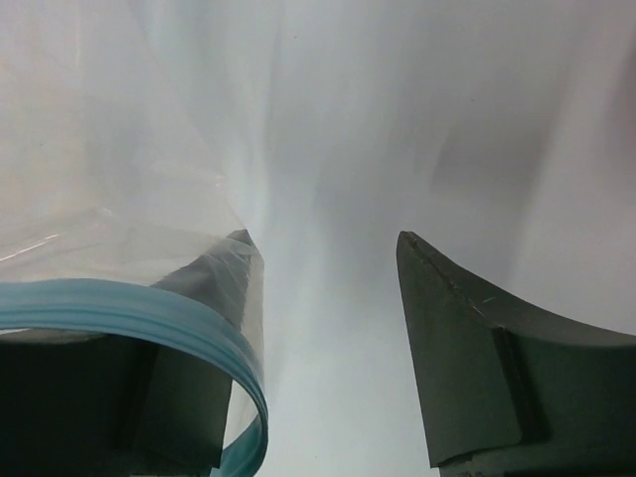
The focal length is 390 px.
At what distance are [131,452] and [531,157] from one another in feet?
0.54

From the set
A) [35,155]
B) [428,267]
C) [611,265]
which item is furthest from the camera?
[35,155]

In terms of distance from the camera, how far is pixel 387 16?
179 millimetres

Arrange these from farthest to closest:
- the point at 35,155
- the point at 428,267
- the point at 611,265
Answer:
1. the point at 35,155
2. the point at 611,265
3. the point at 428,267

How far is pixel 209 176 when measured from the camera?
0.23 m

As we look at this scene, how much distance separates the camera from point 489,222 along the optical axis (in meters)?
0.17

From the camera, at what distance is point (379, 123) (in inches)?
7.29

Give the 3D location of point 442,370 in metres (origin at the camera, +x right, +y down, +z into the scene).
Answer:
(0.028, 0.032, 0.093)

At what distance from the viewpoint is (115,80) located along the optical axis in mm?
256

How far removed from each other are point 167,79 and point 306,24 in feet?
0.32

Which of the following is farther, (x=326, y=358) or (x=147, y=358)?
(x=326, y=358)

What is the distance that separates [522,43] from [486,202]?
65mm

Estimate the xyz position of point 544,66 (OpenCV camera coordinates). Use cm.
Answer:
(8.7, -6.7, 15.5)

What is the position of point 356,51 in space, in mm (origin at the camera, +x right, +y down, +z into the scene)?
(15, -88, 186)

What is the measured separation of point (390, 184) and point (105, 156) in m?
0.20

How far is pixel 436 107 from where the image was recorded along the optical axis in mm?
173

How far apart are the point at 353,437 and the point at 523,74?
193 mm

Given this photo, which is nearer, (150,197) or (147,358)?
(147,358)

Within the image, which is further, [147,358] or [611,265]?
[611,265]

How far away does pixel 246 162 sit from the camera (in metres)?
0.22

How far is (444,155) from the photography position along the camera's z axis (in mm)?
174

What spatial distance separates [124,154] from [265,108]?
0.11 metres

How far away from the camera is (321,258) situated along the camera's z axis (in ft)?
0.67
